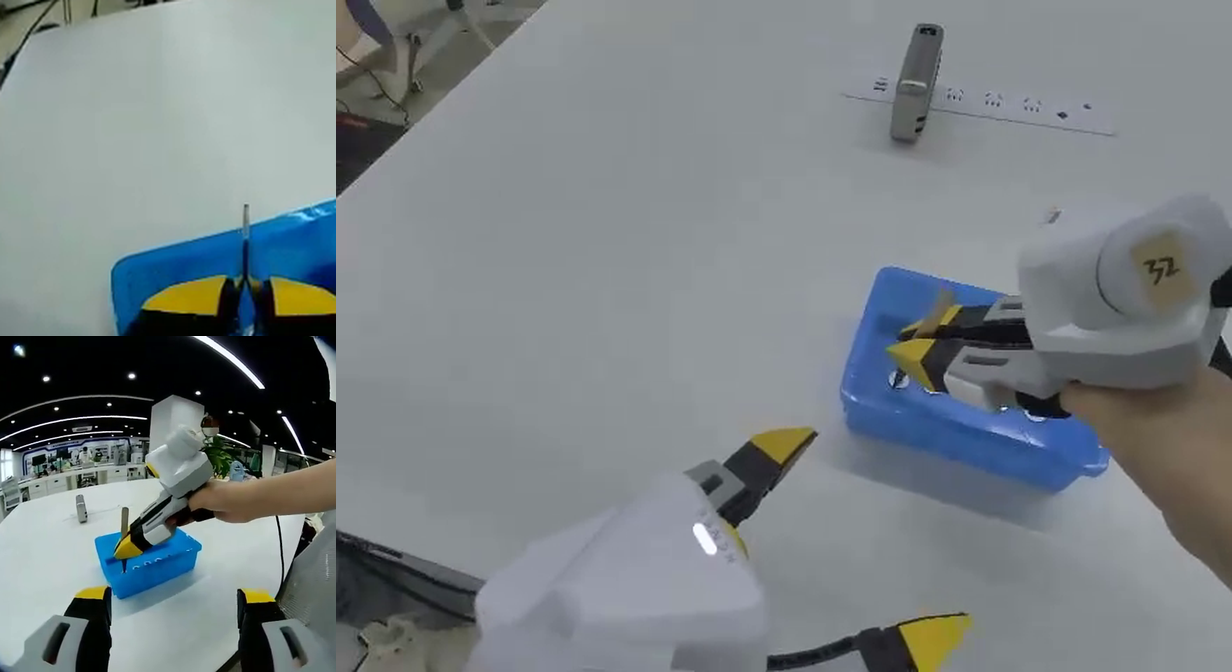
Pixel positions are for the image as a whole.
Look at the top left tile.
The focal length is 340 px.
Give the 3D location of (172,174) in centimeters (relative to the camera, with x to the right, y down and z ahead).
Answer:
(0.3, 0.5, 25.3)

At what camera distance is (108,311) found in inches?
7.22

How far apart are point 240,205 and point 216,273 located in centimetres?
7.9

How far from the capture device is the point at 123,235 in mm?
221

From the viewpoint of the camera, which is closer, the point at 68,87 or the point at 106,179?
the point at 106,179

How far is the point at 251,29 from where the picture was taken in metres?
0.426

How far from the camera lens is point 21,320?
0.183m

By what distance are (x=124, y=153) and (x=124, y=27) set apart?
301mm

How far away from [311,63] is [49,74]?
32.7cm

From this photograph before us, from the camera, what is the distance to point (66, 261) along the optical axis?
0.698 ft

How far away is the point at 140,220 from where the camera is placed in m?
0.228

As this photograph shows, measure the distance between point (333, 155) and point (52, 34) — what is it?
0.497 meters

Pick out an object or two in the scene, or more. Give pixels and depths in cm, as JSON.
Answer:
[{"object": "tweezers", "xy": [243, 242], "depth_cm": 13.6}]

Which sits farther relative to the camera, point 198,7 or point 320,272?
point 198,7

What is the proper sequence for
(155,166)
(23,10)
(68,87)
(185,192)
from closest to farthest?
(185,192)
(155,166)
(68,87)
(23,10)

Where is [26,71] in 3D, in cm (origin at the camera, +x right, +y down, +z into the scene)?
(-20.6, -12.5, 44.0)

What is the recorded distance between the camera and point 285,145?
0.832ft

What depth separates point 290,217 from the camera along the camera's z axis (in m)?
0.145
